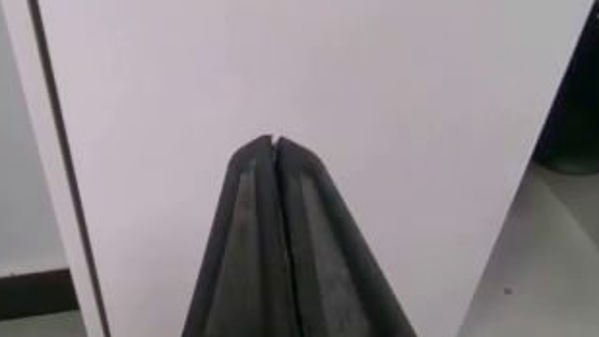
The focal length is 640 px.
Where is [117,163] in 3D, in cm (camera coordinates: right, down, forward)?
(-7.8, -0.2, 26.5)

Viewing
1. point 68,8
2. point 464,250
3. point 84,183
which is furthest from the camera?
point 464,250

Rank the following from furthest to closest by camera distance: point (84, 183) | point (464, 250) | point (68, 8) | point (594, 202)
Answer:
1. point (594, 202)
2. point (464, 250)
3. point (84, 183)
4. point (68, 8)

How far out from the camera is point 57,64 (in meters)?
0.228

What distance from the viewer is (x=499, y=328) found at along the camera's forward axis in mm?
548

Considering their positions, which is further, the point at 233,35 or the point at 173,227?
the point at 173,227

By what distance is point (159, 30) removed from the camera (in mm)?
231

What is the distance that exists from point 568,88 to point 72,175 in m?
0.340

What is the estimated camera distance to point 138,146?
0.860 ft

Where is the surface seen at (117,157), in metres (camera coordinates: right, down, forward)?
(-0.078, -0.005, 0.263)

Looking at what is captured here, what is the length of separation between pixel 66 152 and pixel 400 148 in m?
0.151

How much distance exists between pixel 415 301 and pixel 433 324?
0.031 meters

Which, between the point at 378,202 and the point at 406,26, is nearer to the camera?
the point at 406,26

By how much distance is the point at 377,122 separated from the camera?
29.0 cm

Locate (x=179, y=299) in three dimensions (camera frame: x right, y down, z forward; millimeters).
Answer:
(-66, 71, 336)

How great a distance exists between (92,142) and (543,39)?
19.7 centimetres

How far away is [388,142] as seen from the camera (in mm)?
299

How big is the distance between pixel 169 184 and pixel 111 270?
2.46 inches

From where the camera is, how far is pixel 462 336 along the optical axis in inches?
21.21

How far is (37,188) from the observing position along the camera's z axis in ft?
1.865

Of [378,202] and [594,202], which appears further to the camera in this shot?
[594,202]

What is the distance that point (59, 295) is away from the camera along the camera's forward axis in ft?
2.132

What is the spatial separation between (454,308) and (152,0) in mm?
276
